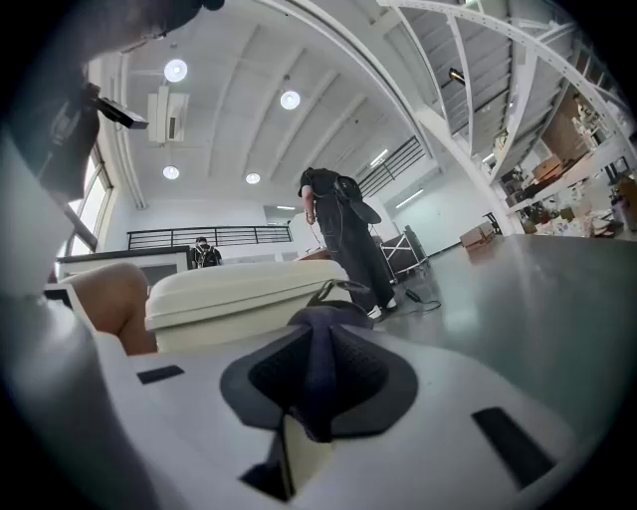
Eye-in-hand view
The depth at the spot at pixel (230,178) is 5.72 meters.
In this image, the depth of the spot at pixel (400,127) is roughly 5.12 meters.
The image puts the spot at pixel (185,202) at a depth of 4.42 meters.
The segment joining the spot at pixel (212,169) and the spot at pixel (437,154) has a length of 7.77 meters.
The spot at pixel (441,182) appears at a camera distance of 4.00 meters.
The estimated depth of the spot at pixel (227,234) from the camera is 5.10 meters.
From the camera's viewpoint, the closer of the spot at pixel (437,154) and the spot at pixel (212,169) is the spot at pixel (437,154).
